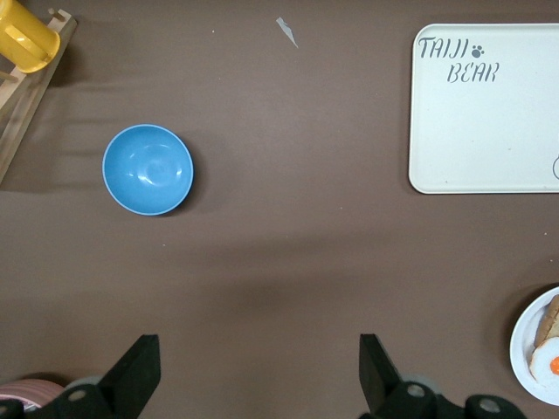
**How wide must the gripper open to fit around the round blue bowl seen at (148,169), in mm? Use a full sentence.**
For the round blue bowl seen at (148,169), the width is 133 millimeters.

